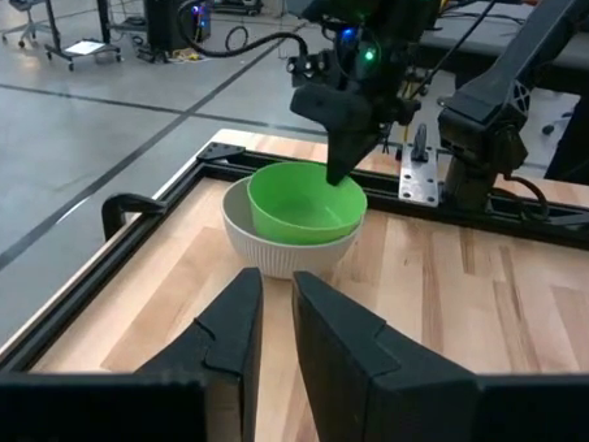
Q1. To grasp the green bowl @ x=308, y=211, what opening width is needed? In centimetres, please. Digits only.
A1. 11.8

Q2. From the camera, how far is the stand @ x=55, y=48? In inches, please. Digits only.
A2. 152.4

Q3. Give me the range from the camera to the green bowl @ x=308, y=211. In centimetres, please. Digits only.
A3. 47.4

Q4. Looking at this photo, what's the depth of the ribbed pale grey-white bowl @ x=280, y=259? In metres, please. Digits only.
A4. 0.401

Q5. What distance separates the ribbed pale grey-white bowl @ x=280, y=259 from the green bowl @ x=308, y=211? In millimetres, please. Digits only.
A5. 95

